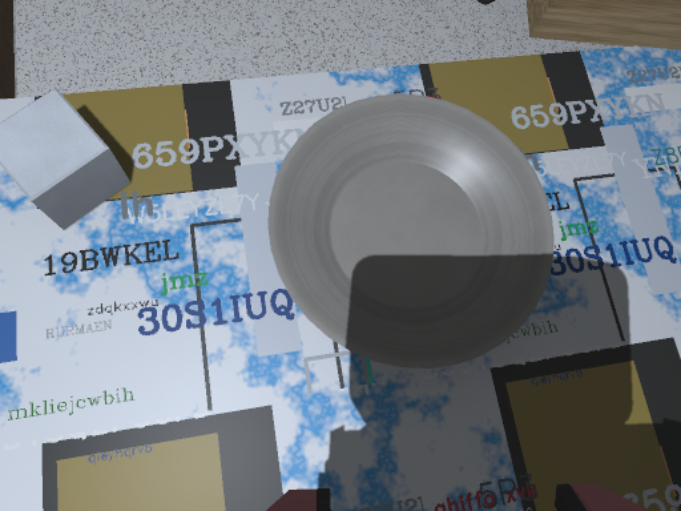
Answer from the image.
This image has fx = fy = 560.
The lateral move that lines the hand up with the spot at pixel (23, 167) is six inches to the left.
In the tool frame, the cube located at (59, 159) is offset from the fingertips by six inches to the left, two inches up and eight inches forward.
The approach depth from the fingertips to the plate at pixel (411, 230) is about nine inches.
